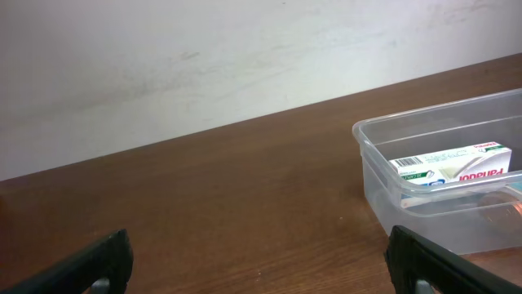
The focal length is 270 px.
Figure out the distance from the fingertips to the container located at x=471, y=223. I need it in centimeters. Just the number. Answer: 22.1
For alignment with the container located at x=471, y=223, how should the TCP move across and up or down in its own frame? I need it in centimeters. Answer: 17.8 right, then 8.3 down
